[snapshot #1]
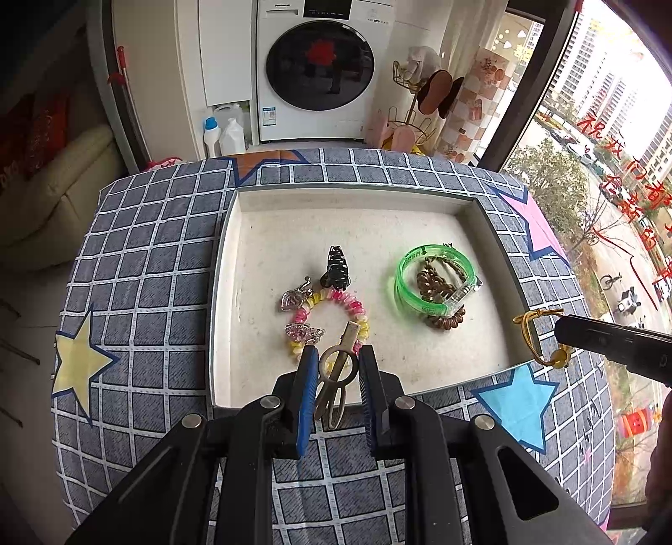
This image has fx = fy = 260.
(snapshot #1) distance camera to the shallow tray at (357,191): 26.9 centimetres.
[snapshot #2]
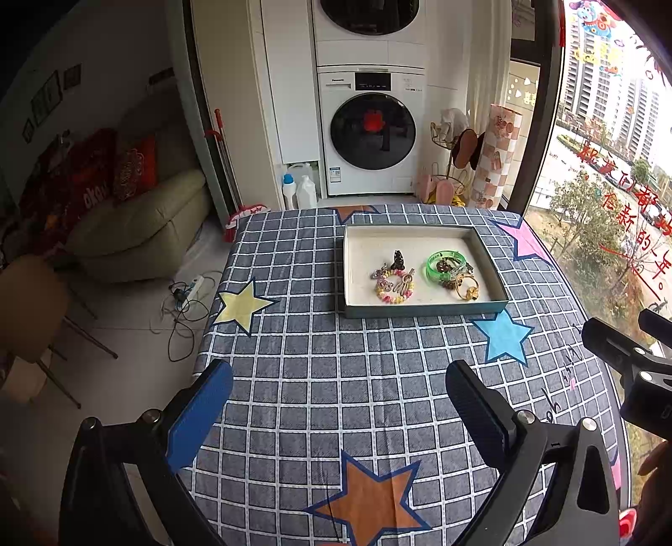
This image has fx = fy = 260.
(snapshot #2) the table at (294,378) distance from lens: 36.2 centimetres.
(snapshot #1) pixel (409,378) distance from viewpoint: 20.3 centimetres.
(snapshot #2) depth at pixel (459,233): 53.3 centimetres.
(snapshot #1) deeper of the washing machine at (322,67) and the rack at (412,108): The rack.
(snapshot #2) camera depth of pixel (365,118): 123.0 centimetres.
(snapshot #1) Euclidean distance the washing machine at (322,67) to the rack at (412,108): 51.1 centimetres.
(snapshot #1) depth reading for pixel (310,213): 27.8 centimetres.
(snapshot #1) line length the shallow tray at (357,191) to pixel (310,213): 5.8 centimetres.
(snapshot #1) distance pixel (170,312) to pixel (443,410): 26.6 centimetres.
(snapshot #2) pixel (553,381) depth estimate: 31.0 centimetres.
